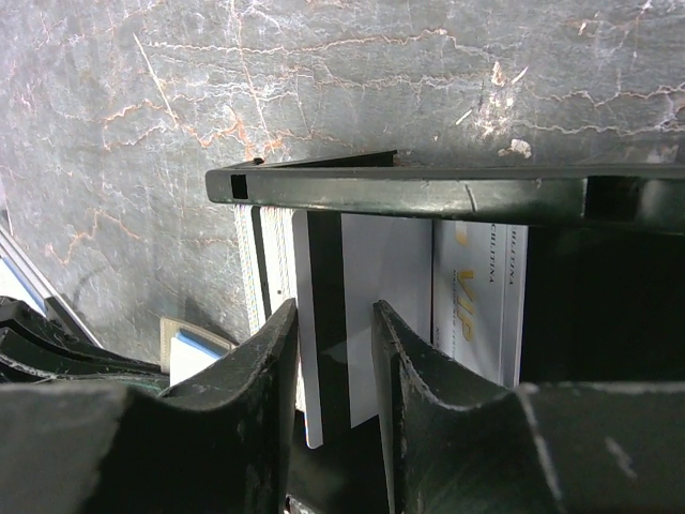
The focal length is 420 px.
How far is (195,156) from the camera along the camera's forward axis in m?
0.262

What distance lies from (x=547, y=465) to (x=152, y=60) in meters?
0.304

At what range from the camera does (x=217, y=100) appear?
0.235 meters

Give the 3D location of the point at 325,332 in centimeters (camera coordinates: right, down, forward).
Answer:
(-0.5, 2.6, 14.7)

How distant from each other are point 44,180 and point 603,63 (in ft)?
1.680

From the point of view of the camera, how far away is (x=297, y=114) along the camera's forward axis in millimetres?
202

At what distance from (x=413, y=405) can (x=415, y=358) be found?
2.2 cm

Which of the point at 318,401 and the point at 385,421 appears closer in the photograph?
the point at 385,421

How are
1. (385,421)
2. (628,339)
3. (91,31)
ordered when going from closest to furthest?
(385,421), (628,339), (91,31)

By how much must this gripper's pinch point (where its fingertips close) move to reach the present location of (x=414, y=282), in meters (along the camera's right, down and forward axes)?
(0.032, -0.008, 0.018)

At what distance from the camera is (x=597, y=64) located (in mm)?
124

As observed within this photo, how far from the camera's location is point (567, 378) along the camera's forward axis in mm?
144

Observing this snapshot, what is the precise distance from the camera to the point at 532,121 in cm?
13.9

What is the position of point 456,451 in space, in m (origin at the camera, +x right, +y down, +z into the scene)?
(0.015, 0.024, 0.053)

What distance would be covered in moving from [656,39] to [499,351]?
0.336ft

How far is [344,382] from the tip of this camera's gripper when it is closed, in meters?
0.029

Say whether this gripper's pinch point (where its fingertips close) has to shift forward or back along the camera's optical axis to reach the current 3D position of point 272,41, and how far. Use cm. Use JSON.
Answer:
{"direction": "forward", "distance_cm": 5.0}

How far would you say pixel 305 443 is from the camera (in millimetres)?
163

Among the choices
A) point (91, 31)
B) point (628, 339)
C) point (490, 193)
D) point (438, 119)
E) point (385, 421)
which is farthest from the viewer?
point (91, 31)

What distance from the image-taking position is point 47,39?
351mm

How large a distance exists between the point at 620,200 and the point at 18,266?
2.438 ft

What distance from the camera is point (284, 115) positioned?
0.678 ft

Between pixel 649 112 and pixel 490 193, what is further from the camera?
pixel 649 112

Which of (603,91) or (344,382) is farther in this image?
(344,382)

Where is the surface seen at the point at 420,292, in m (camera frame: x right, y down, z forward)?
(0.032, 0.014, 0.170)

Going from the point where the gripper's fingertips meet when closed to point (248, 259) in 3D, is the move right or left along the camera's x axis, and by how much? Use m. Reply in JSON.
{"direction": "left", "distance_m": 0.033}

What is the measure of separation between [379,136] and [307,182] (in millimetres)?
84
